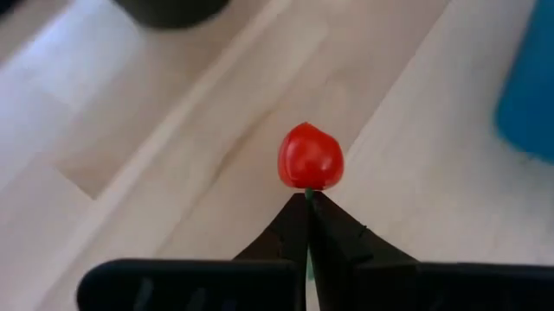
[request] What's the actual width across the small red tomato at (310, 156)? Use inches. Just the number.
[reply] 1.0
[request] How far off is the tupperware at (530, 86) from whoever took this picture? Use inches. Just the number.
[reply] 5.6
